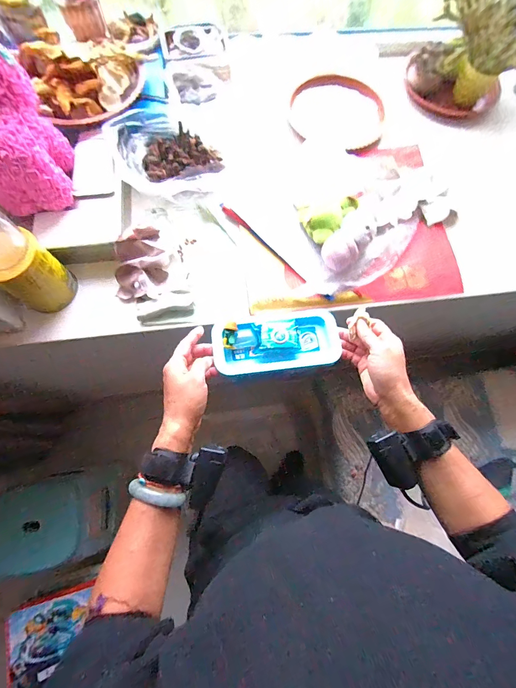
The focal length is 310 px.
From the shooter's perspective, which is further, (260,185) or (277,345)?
(260,185)

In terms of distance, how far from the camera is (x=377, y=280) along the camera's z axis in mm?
638

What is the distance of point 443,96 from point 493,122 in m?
0.183

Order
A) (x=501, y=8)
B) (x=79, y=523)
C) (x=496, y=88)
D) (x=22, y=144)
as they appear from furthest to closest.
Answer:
(x=79, y=523) > (x=496, y=88) > (x=501, y=8) > (x=22, y=144)

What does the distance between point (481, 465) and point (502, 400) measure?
0.218 metres

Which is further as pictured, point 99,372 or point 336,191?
point 99,372

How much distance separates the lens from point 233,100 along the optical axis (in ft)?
2.371

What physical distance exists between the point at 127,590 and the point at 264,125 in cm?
87.3

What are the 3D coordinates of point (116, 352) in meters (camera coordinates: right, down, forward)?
(-0.507, 0.029, 1.114)

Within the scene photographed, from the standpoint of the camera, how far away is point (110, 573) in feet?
1.003

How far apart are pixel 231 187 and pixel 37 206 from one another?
0.367 metres

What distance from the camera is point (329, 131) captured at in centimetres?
72.8

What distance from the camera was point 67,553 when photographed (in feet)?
3.167

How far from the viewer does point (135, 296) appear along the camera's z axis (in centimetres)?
59.3

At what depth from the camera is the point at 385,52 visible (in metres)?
0.771

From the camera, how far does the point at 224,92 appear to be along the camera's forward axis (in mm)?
716

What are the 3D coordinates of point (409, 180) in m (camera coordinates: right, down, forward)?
(0.320, -0.346, 0.657)

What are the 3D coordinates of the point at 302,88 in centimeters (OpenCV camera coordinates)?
(11.0, -63.2, 76.9)

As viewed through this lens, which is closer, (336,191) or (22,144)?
(22,144)

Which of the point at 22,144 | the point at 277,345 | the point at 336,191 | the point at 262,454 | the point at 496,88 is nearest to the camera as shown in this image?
the point at 277,345

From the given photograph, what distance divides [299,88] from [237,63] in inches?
6.26

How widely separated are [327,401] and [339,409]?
4.5 centimetres

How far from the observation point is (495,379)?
1.025 m
